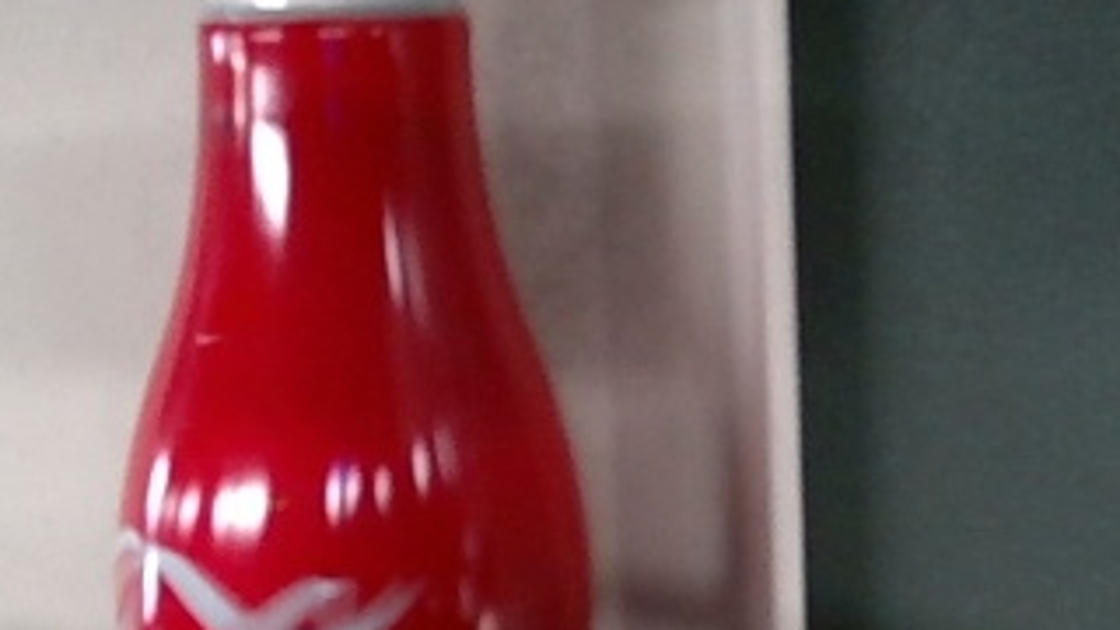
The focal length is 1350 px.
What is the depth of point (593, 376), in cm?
17.4
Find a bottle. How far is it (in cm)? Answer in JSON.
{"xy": [348, 505], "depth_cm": 13.3}
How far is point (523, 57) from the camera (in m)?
0.170
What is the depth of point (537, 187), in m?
0.172
